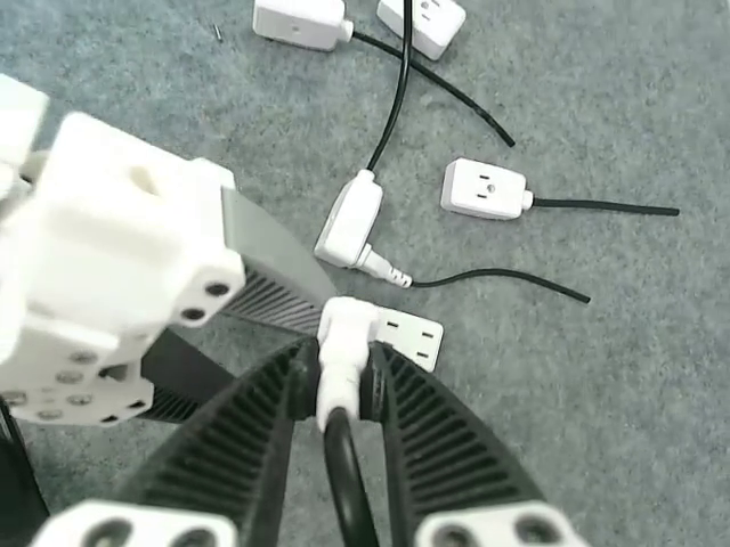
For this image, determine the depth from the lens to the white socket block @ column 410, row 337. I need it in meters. 0.30
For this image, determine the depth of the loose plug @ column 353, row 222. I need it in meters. 0.29
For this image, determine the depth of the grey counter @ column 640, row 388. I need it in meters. 0.36
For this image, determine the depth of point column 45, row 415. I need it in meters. 0.13
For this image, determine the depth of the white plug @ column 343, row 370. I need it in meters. 0.11
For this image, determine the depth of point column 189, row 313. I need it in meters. 0.12
